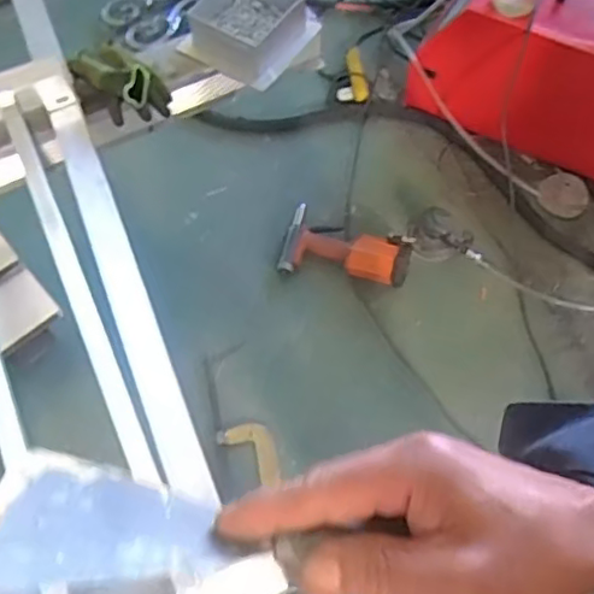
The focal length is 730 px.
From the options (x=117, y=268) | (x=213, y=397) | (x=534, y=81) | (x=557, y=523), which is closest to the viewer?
(x=557, y=523)

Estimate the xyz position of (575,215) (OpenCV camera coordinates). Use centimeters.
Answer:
(60.4, -17.7, 153.8)

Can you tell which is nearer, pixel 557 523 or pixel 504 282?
pixel 557 523

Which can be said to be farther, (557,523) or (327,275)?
(327,275)

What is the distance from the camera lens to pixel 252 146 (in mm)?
1649

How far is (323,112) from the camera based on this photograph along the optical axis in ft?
5.772

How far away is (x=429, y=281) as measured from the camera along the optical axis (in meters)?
1.506

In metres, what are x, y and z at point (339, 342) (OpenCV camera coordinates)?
(0.085, 0.091, 1.469)

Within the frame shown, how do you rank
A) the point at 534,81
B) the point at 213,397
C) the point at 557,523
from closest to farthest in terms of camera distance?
1. the point at 557,523
2. the point at 213,397
3. the point at 534,81

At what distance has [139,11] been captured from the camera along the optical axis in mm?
1918

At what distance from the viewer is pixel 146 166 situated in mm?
1533

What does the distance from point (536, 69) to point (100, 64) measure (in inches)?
37.62

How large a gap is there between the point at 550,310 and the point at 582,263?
14.2cm

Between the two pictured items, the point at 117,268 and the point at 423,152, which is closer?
the point at 117,268

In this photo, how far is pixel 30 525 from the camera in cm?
31.2

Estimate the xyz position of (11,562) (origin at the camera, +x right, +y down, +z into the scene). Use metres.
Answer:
(-0.108, 0.100, 0.291)

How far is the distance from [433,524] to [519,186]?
52.39 inches

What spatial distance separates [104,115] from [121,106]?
0.114 feet

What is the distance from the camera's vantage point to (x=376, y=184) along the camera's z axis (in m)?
1.715

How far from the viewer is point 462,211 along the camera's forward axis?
157.9cm

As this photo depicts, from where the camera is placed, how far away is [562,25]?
4.639ft

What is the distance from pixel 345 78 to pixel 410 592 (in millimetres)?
1613

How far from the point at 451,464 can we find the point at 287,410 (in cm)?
117.1
